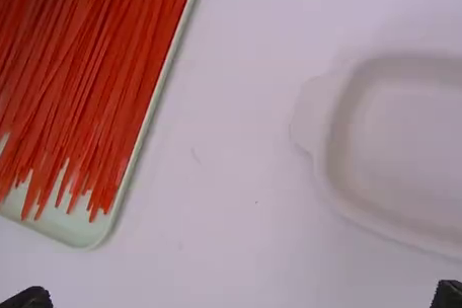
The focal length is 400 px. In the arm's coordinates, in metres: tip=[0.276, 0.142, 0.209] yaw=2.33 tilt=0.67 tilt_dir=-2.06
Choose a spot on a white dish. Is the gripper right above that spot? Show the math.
White dish: at (315, 120)
Going straight down, the gripper lands at: (316, 253)
Gap right in the picture ≈ 0.007 m
Gap up in the picture ≈ 0.101 m
Picture right, in the arm's axes = (cos(yaw), sin(yaw)) = (cos(2.33), sin(2.33)) = (-0.688, 0.725)
Picture up, in the arm's axes = (-sin(yaw), cos(yaw)) = (-0.725, -0.688)
Move = gap right × picture right + gap up × picture up = 0.007 × (-0.688, 0.725) + 0.101 × (-0.725, -0.688) = (-0.078, -0.064) m
Goal = tip + move = (0.276, 0.142) + (-0.078, -0.064) = (0.198, 0.078) m
Distance to move = √((-0.078)² + (-0.064)²) = 0.101 m
Lined up (within 0.02 m)? 0.101 ≥ 0.02, so no
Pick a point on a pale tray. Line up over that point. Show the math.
Pale tray: at (66, 229)
Going straight down, the gripper lands at: (316, 253)
Gap right in the picture ≈ -0.239 m
Gap up in the picture ≈ 0.021 m
Picture right, in the arm's axes = (cos(yaw), sin(yaw)) = (cos(2.33), sin(2.33)) = (-0.688, 0.725)
Picture up, in the arm's axes = (-sin(yaw), cos(yaw)) = (-0.725, -0.688)
Move = gap right × picture right + gap up × picture up = -0.239 × (-0.688, 0.725) + 0.021 × (-0.725, -0.688) = (0.149, -0.188) m
Goal = tip + move = (0.276, 0.142) + (0.149, -0.188) = (0.425, -0.046) m
Distance to move = √(0.149² + (-0.188)²) = 0.240 m
Already lined up (within 0.02 m)? 0.240 ≥ 0.02, so no
